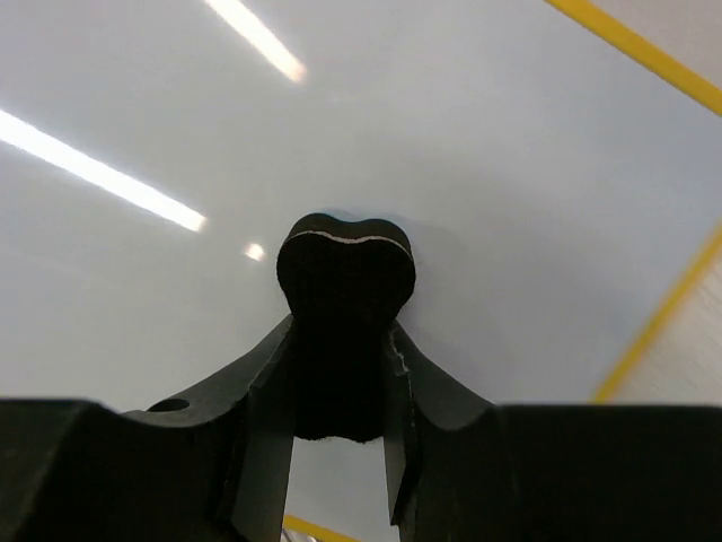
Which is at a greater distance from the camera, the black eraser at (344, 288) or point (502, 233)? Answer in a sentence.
Point (502, 233) is further.
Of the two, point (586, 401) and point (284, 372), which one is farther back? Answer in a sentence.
The farther one is point (586, 401).
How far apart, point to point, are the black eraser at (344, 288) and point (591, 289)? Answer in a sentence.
I get 0.108 m.
